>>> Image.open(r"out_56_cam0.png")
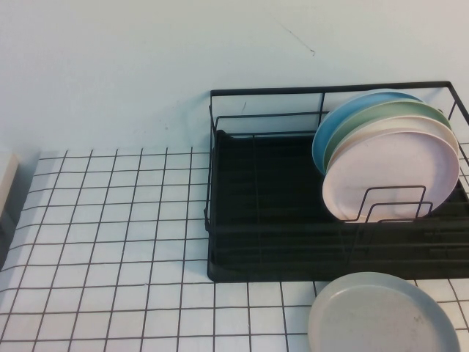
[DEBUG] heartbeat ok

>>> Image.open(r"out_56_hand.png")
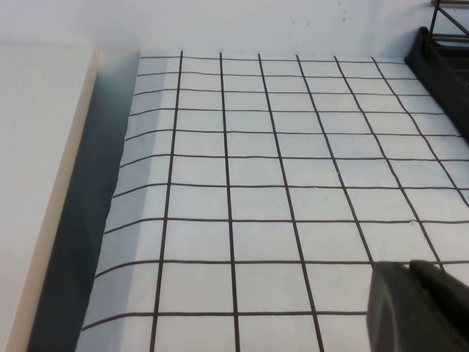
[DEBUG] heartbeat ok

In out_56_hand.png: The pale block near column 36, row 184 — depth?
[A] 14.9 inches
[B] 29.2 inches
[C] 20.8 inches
A
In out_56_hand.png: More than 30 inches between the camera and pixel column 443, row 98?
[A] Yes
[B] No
B
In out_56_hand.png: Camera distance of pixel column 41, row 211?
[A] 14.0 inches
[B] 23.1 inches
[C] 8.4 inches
A
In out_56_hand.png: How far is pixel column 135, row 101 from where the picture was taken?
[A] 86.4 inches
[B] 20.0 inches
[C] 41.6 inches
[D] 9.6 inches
B
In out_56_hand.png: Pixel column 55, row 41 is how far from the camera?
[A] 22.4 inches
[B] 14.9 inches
A
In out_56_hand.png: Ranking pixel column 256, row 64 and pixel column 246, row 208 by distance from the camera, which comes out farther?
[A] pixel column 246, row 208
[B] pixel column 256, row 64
B
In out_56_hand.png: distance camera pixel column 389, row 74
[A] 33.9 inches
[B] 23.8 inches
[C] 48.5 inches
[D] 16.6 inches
B
